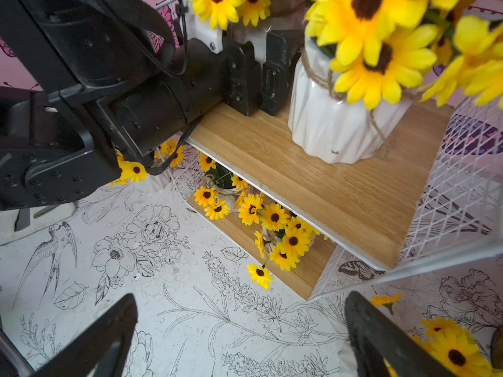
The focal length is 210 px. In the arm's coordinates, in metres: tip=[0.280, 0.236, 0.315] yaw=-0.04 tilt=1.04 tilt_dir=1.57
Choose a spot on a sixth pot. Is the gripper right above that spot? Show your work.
Sixth pot: at (453, 350)
Going straight down, the gripper lands at: (254, 325)
Gap right in the image ~ 0.188 m
Gap up in the image ~ -0.021 m
Image right, in the arm's axes = (cos(yaw), sin(yaw)) = (cos(-0.04), sin(-0.04)) = (0.999, -0.040)
Image up, in the arm's axes = (-sin(yaw), cos(yaw)) = (0.040, 0.999)
Move = gap right * image right + gap up * image up = 0.188 * (0.999, -0.040) + (-0.021) * (0.040, 0.999) = (0.187, -0.028) m
New position = tip + move = (0.280, 0.236) + (0.187, -0.028) = (0.467, 0.208) m
Length of the move = sqrt(0.187**2 + (-0.028)**2) = 0.189 m
Lined up (within 0.02 m)? 0.189 >= 0.02, so no
